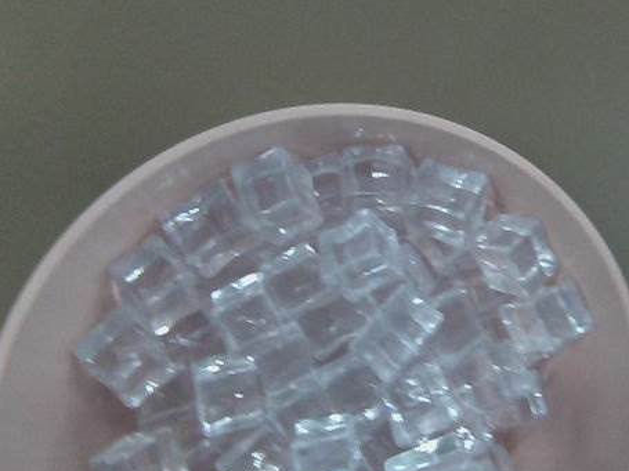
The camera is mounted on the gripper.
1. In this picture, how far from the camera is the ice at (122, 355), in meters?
0.211 meters
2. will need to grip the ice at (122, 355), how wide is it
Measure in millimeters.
28 millimeters
